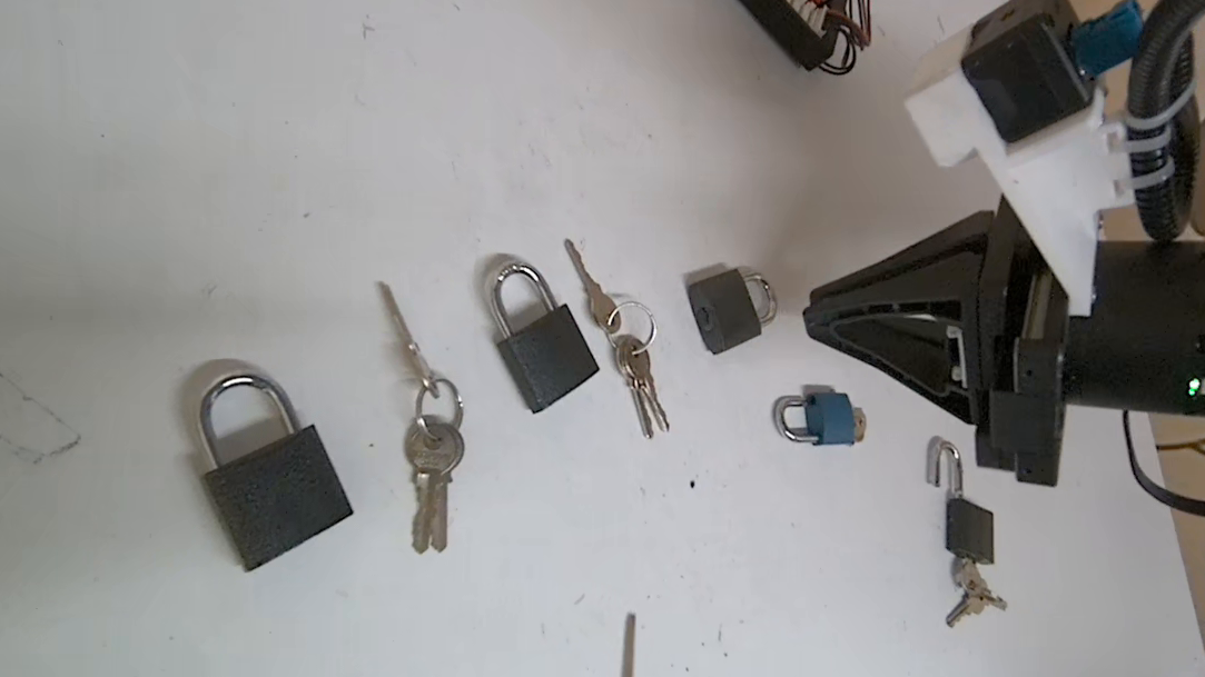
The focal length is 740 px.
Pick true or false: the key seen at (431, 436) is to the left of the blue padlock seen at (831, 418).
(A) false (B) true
B
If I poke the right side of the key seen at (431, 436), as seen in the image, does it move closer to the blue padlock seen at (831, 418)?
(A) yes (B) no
B
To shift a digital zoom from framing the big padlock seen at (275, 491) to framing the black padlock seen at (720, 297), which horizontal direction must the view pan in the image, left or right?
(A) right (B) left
A
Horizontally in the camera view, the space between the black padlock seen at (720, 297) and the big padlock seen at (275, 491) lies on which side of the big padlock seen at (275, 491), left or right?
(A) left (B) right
B
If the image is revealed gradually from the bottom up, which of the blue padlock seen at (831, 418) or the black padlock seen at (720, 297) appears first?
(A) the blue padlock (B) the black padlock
A
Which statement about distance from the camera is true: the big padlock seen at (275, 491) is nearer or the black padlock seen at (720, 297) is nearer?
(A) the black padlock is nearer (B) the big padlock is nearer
B
